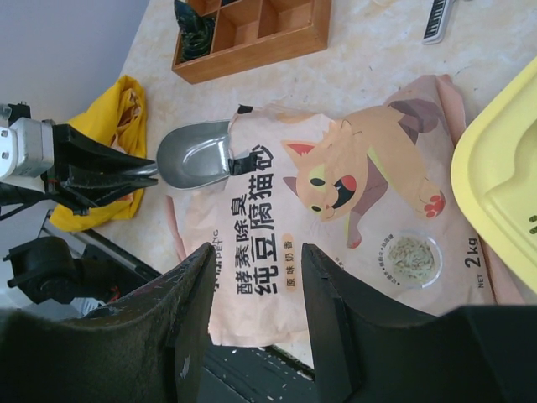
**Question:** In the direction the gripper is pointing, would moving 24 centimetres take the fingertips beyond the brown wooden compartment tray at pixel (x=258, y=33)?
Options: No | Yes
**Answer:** No

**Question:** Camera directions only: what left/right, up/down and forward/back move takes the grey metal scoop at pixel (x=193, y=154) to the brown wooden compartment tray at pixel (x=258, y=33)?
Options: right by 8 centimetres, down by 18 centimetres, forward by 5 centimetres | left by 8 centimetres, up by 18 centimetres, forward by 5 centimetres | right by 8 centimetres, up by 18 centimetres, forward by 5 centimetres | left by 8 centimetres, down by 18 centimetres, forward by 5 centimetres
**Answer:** right by 8 centimetres, up by 18 centimetres, forward by 5 centimetres

